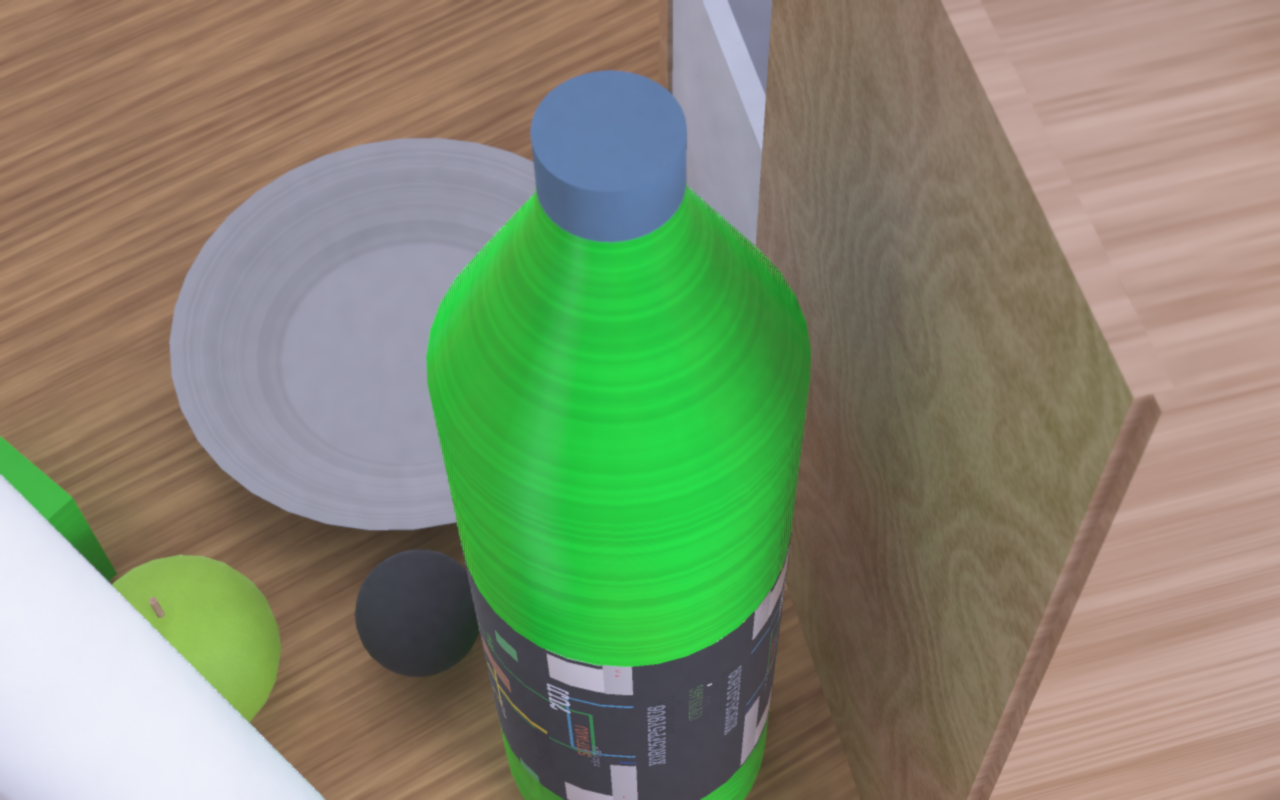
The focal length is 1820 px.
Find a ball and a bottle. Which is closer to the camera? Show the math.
Ball: pixel (417, 613), depth ≈ 59.2 cm
Bottle: pixel (623, 459), depth ≈ 38.4 cm
Compare the depths: 38.4 < 59.2
Closer: bottle
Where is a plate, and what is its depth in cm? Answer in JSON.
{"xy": [338, 326], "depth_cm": 69.6}
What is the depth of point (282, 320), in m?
0.696
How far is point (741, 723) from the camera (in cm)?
52.9
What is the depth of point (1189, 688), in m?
0.423
